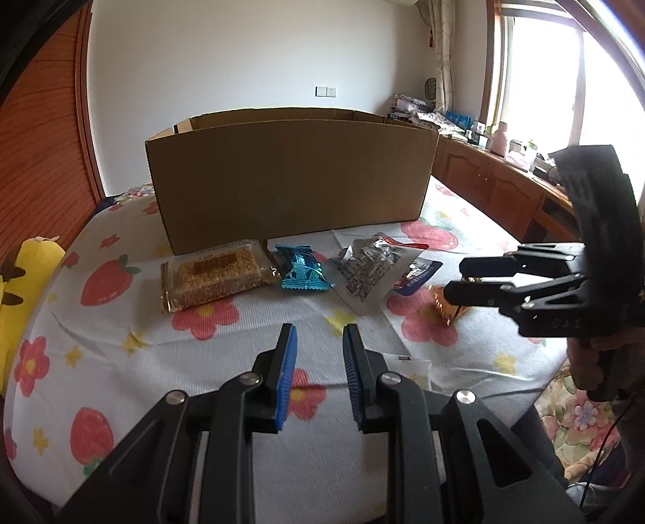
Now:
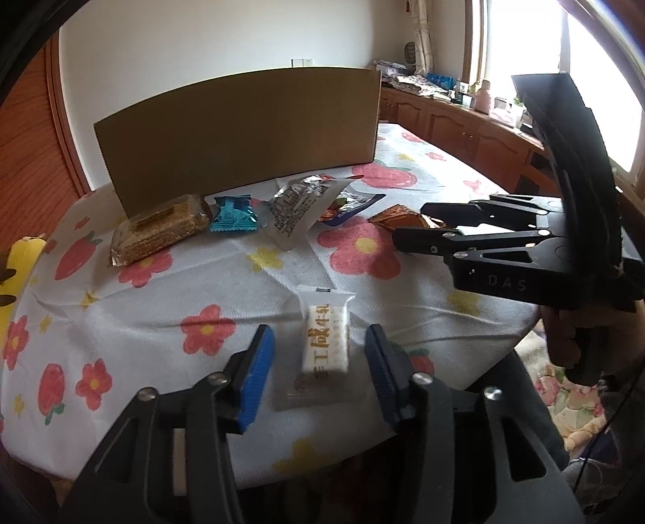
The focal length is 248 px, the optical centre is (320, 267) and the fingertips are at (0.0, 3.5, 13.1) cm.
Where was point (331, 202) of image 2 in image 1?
[404, 271]
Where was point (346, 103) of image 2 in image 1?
[406, 164]
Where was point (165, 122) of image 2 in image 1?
[227, 157]
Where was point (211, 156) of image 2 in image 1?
[273, 201]
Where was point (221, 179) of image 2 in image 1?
[278, 225]
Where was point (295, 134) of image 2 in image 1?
[356, 190]
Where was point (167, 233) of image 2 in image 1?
[232, 283]
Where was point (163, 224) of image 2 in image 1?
[226, 271]
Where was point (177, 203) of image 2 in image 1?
[237, 249]
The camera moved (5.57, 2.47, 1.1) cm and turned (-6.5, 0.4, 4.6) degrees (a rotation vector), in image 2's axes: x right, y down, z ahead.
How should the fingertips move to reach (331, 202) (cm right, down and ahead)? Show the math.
Match in image 1: (404, 271)
Lens distortion: small
With the camera's turn undone = (404, 271) rotated by (6.5, -0.4, -4.6) degrees = (402, 236)
Parallax in x = 402 - 331 = 71 px
Pixels from centre = 402 - 320 = 82 px
Depth = (focal length * move right - pixels from centre * move ahead) / parallax = (248 * 5.57 - 82 * 1.1) / 71 = (1381.36 - 90.2) / 71 = 1291.16 / 71 = 18.2 cm
Right of the camera = (x - centre x) * depth / focal length = (331 - 320) * 18.2 / 248 = 0.8 cm
Down from the camera = (y - centre y) * depth / focal length = (202 - 267) * 18.2 / 248 = -4.8 cm
Offset = (right, down, depth) - fingertips = (0.8, -4.8, 18.2) - (0.0, 3.5, 13.1) = (0.8, -8.3, 5.1) cm
Would closing now pinch that exact spot? no
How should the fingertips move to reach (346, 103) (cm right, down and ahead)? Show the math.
Match in image 1: (406, 164)
Lens distortion: too large to triangulate
Depth ~ 22.2 cm
Right of the camera ~ 2.7 cm
Down from the camera ~ -17.5 cm
Offset = (right, down, depth) - fingertips = (2.7, -17.5, 22.2) - (0.0, 3.5, 13.1) = (2.7, -21.0, 9.1) cm
Would closing now pinch that exact spot? no
